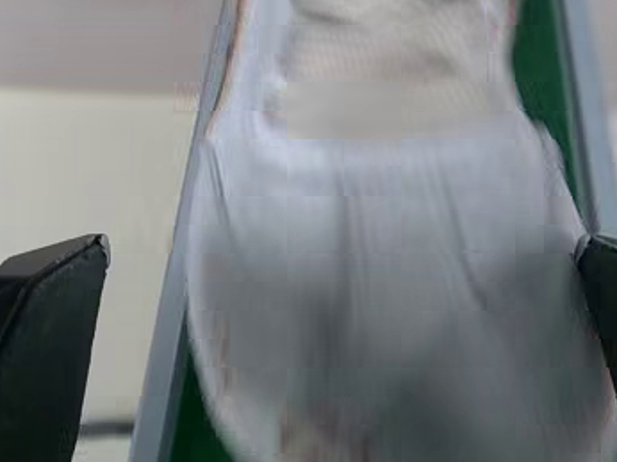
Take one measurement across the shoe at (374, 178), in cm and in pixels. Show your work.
Real span ≈ 5.8 cm
Endpoints: (195, 202), (558, 154)
Span in pixels = sqrt((558 - 195)^2 + (202 - 154)^2) = 366 px
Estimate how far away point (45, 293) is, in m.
0.081
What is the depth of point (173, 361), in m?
0.115
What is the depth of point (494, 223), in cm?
10.3
